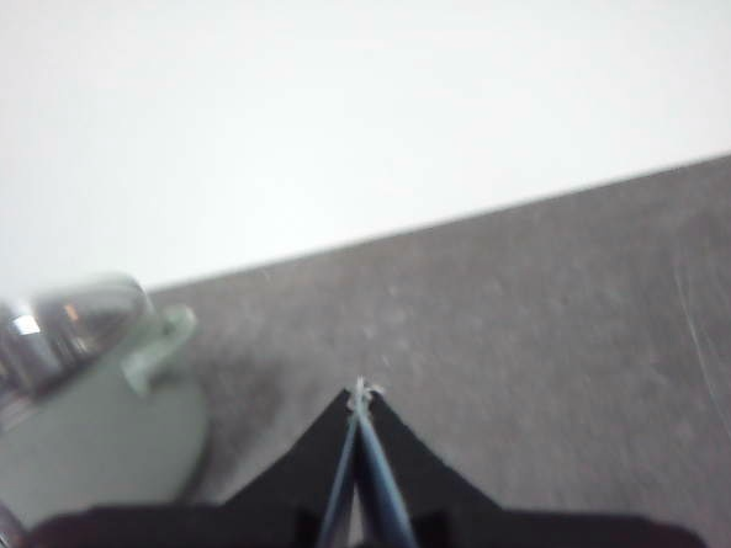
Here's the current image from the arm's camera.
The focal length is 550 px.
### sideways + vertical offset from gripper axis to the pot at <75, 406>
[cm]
16.8 cm to the left, 10.8 cm down

